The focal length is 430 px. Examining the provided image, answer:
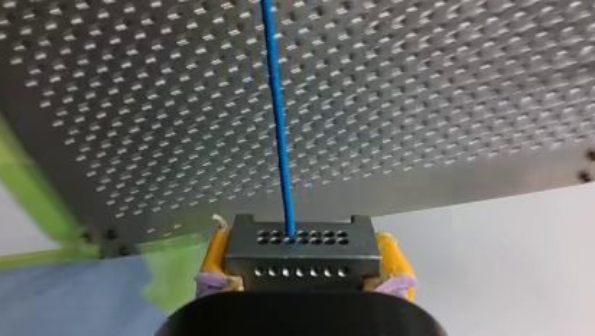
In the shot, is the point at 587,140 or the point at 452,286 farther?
the point at 452,286

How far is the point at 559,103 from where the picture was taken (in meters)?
0.388

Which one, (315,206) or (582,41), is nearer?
(582,41)

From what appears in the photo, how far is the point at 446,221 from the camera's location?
569mm

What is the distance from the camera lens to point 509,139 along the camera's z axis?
41.3 centimetres

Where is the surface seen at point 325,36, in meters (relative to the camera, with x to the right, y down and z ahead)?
(0.022, -0.101, 0.337)

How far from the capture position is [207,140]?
0.396m

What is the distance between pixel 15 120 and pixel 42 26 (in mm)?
98

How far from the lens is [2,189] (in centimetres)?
42.5

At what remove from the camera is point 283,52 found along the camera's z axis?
342mm

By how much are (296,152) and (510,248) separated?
0.413m

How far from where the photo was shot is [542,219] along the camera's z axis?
65.6 cm

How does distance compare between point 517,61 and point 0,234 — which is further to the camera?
point 0,234

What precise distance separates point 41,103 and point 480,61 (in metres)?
0.361

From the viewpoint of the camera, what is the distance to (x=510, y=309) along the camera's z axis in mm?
662

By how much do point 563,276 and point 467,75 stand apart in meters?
0.477

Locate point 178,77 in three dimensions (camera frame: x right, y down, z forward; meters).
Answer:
(-0.096, -0.073, 0.352)
